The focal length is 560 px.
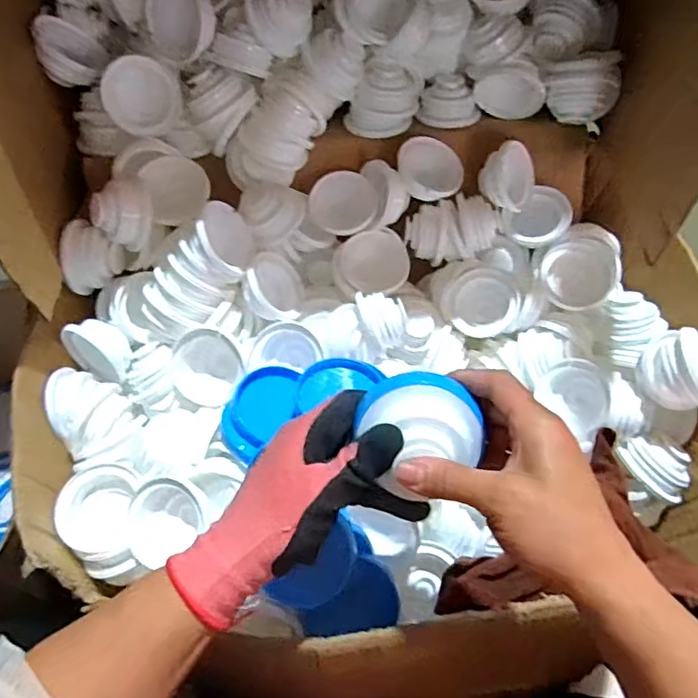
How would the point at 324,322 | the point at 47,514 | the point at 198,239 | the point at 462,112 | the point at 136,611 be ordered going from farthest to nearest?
1. the point at 462,112
2. the point at 324,322
3. the point at 198,239
4. the point at 47,514
5. the point at 136,611

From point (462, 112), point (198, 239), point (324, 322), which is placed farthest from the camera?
point (462, 112)

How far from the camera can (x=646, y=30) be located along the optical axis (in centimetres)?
55.8

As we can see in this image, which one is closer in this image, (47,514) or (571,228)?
(47,514)

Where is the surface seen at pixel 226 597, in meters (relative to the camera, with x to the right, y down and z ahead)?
(-0.067, 0.135, 0.302)

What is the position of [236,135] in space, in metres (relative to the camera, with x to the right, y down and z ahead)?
(-0.116, -0.221, 0.576)

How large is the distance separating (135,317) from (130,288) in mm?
29

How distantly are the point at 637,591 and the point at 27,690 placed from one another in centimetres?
29.9

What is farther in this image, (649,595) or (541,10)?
(541,10)

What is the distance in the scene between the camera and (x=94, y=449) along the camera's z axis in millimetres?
508

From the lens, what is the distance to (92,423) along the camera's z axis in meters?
0.508

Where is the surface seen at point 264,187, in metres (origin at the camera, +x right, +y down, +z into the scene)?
(-0.087, -0.166, 0.571)

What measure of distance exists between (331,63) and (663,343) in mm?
425

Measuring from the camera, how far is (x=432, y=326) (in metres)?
0.594

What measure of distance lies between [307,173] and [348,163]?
1.92 inches

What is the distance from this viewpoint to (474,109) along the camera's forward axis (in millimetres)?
629

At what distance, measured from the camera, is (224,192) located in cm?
59.4

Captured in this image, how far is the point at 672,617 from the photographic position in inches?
9.87

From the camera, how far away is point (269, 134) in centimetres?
57.0

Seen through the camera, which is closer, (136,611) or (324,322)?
(136,611)

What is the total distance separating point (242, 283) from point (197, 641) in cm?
33.3

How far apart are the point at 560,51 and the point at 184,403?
0.516 metres

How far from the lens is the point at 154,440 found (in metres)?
0.490
